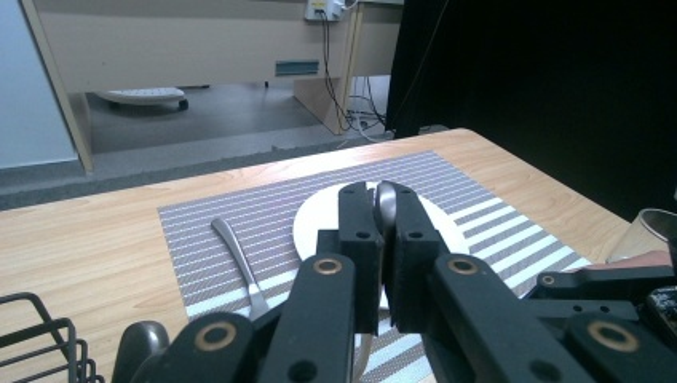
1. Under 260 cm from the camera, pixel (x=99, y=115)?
Yes.
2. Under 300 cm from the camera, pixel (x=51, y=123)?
Yes.
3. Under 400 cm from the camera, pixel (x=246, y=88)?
Yes.
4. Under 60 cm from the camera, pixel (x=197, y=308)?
Yes.
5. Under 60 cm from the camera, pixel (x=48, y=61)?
No.
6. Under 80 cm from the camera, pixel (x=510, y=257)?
Yes.
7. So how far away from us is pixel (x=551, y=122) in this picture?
Pixel (x=551, y=122) lies at roughly 122.4 cm from the camera.
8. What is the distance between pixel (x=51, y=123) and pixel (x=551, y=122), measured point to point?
A straight line from pixel (x=51, y=123) to pixel (x=551, y=122) would be 174.8 cm long.
